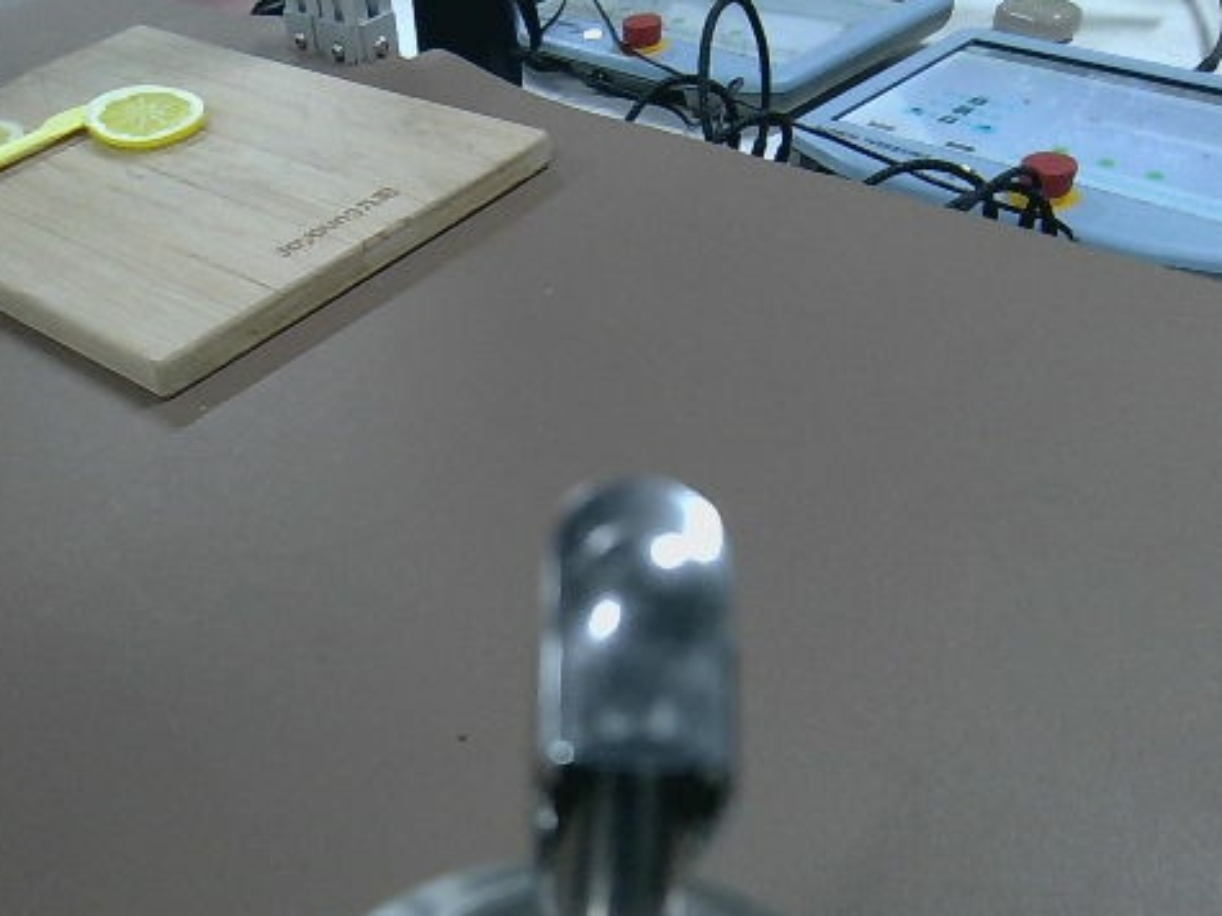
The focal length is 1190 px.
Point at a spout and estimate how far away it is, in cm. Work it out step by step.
Location: (636, 659)
Edges: (538, 775), (731, 775)
Size in the image = 731 - 538 = 193 px
Real size ≈ 2.1 cm
Depth = focal length * real size / size in the image = 1190 * 2.1 / 193 = 12.9 cm
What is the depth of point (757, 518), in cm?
37.7
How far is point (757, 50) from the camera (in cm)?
81.4
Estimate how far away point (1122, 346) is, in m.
0.42
